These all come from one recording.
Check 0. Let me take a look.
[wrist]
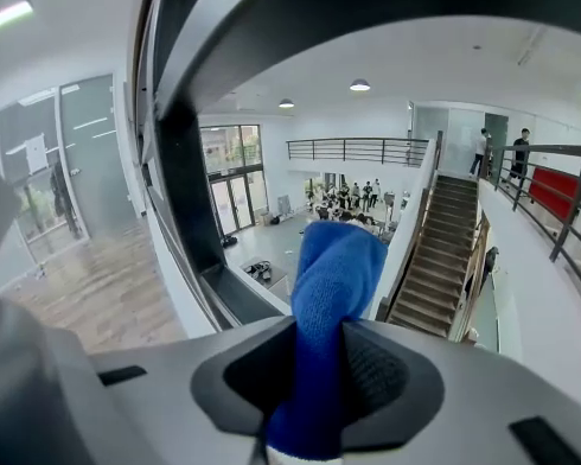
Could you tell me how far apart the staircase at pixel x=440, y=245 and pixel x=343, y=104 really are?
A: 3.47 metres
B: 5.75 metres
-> B
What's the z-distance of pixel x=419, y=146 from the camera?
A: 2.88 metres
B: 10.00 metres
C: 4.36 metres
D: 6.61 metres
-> C
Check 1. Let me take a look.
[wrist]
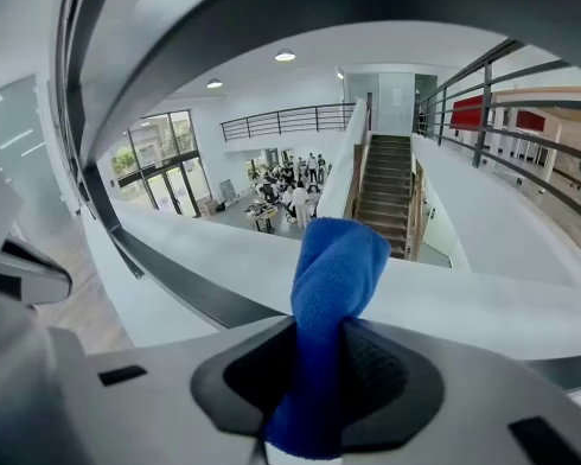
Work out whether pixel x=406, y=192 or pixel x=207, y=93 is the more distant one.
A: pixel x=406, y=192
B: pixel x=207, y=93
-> B
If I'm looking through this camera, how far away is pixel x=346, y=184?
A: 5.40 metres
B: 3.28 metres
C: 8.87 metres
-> B
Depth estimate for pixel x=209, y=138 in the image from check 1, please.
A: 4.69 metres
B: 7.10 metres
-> B
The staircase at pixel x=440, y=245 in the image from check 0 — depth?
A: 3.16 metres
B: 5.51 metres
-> A
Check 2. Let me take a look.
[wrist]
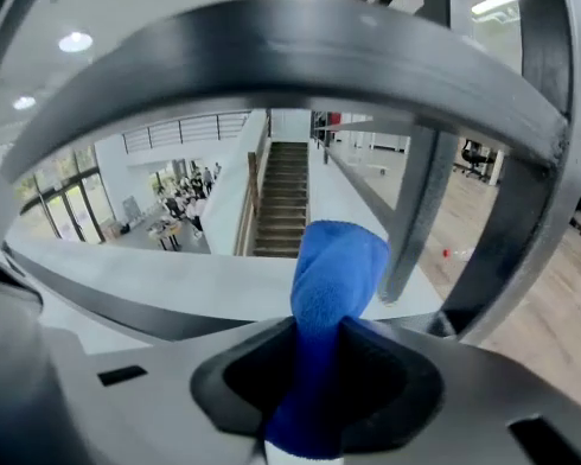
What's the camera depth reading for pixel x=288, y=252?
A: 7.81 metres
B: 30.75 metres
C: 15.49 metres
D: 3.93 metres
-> D
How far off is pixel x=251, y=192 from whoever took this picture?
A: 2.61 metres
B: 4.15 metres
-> B
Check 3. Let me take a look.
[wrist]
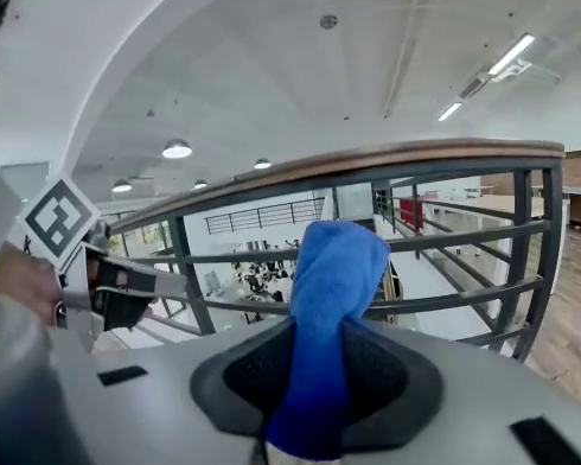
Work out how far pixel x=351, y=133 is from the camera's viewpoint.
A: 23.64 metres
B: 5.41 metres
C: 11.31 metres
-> B
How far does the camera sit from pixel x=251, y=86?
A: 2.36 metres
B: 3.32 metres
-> B
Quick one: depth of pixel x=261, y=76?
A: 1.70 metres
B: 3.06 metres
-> B
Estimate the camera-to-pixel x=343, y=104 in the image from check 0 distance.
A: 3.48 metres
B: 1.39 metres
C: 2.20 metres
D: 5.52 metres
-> D
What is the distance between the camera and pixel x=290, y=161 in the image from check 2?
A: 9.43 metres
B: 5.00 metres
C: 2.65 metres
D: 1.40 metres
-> B
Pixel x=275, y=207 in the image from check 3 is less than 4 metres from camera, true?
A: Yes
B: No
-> B
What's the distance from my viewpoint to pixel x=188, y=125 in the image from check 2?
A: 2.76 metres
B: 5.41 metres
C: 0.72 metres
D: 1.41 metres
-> B
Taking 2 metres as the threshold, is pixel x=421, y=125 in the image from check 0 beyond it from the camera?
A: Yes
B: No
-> A
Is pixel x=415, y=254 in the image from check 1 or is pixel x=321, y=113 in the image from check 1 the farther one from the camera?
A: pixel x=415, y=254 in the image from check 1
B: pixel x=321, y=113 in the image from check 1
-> B
